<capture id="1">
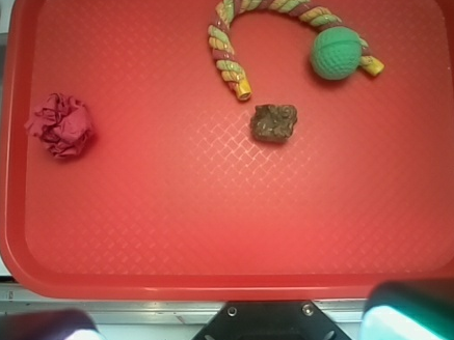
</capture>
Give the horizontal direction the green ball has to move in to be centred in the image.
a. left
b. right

a

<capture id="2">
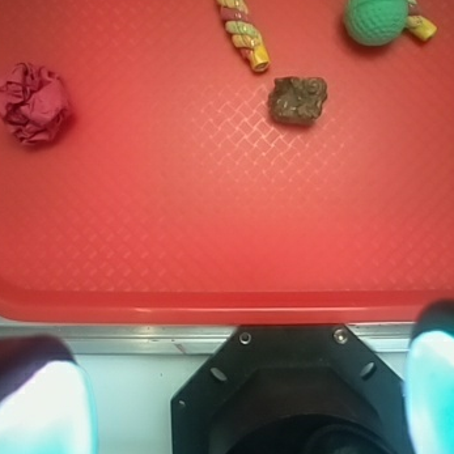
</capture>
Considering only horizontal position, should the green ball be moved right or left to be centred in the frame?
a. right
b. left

b

